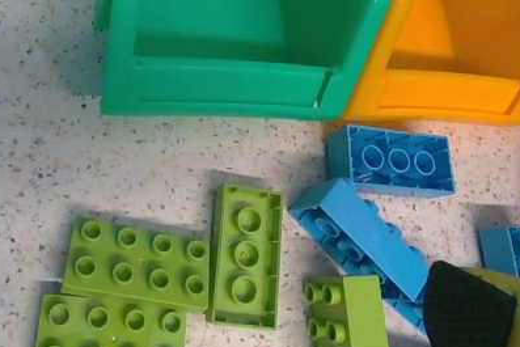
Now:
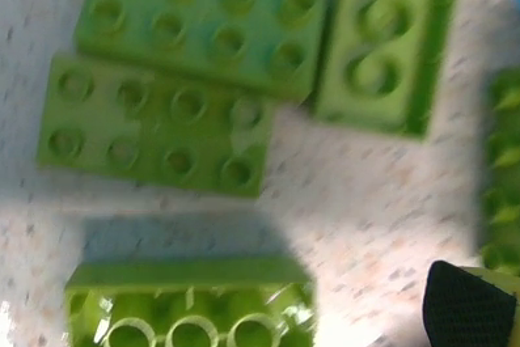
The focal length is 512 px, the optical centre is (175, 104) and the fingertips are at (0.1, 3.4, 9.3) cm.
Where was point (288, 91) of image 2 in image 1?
[195, 305]
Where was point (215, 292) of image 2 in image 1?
out of view
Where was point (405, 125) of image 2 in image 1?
[262, 318]
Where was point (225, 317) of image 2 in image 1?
out of view
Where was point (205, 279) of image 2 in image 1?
out of view
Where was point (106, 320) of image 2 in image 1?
out of view
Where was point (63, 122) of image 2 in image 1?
[51, 340]
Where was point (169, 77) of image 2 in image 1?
[121, 301]
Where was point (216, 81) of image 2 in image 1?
[152, 301]
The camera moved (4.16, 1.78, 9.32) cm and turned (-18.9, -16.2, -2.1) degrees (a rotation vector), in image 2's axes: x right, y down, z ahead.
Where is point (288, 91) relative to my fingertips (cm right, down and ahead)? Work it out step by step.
In image 1: (195, 305)
Lens distortion: small
Corrected for the turn = (195, 305) rotated by (18.9, 16.2, 2.1) degrees = (336, 134)
Disparity in x = 336 − 288 = 48 px
Pixels from centre = 336 − 175 = 161 px
Depth = (focal length × move right − pixels from centre × move ahead) / disparity = (512 × 4.16 − 161 × 9.32) / 48 = (2129.92 − 1500.52) / 48 = 629.4 / 48 = 13.1 cm
Right of the camera = (x − centre x) × depth / focal length = (288 − 175) × 13.1 / 512 = 2.9 cm
Down from the camera = (y − centre y) × depth / focal length = (91 − 104) × 13.1 / 512 = -0.3 cm
From the fingertips = (right, down, depth) − fingertips = (2.9, -0.3, 13.1) − (0.1, 3.4, 9.3) = (2.8, -3.7, 3.8) cm
Would the fingertips close on that exact spot? no
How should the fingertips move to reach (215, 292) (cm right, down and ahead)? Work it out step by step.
In image 1: out of view, so can't triangulate
Depth ≈ 13.9 cm
Right of the camera = (x − centre x) × depth / focal length = (215 − 175) × 13.9 / 512 = 1.1 cm
Down from the camera = (y − centre y) × depth / focal length = (292 − 104) × 13.9 / 512 = 5.1 cm
From the fingertips = (right, down, depth) − fingertips = (1.1, 5.1, 13.9) − (0.1, 3.4, 9.3) = (1.0, 1.7, 4.6) cm
Would the fingertips close on that exact spot? no
